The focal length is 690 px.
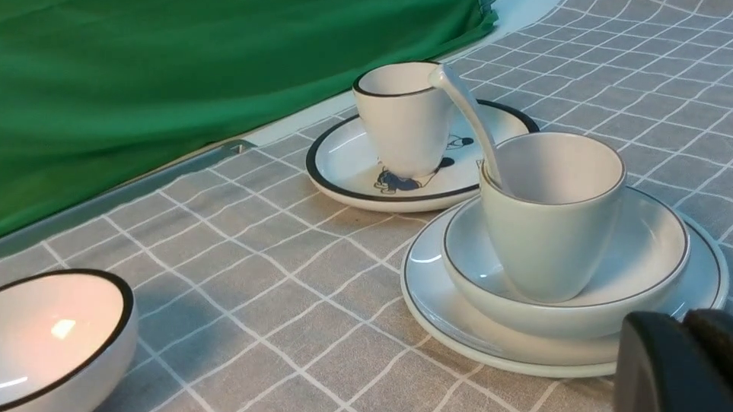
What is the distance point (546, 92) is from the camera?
2.196 ft

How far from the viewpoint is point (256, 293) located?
0.452 metres

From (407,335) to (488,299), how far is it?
0.247 feet

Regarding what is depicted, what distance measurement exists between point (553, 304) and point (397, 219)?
152 mm

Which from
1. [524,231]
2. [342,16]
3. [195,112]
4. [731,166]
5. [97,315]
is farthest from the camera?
[342,16]

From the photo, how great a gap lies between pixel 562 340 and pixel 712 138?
296 millimetres

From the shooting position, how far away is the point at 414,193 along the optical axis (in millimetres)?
522

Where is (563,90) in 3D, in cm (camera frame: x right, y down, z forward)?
(19.6, -11.5, 67.1)

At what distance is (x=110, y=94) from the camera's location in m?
0.606

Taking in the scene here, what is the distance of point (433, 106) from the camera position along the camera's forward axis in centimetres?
49.7

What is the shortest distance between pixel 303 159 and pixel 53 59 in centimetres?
21.4

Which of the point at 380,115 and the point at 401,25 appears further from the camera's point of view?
the point at 401,25

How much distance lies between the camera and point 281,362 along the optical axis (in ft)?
1.274

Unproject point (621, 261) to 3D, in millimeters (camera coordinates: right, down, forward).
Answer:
(146, 32, 388)

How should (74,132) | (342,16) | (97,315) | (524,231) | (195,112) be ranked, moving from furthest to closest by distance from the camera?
(342,16)
(195,112)
(74,132)
(97,315)
(524,231)

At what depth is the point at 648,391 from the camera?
0.096 m

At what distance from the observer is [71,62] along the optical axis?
0.580 meters

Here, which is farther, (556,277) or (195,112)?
(195,112)

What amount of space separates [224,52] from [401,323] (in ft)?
1.224

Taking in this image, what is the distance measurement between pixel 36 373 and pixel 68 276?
0.178ft

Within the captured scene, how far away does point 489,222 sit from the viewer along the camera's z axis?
361mm

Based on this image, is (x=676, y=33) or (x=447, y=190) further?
(x=676, y=33)

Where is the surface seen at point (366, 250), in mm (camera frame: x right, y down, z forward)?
(0, 30, 469)
